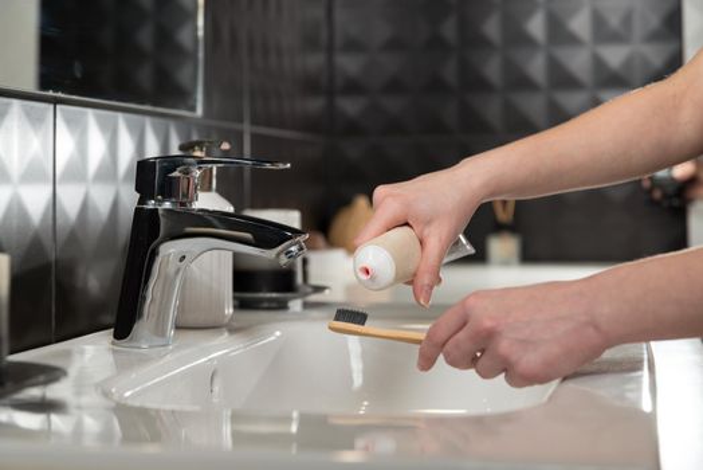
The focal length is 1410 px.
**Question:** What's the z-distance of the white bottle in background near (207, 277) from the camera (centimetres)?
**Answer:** Around 130.1cm.

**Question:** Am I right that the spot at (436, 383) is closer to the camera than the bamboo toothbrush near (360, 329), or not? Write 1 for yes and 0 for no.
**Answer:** 0

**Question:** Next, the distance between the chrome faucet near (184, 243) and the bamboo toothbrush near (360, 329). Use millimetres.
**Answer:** Around 175mm.

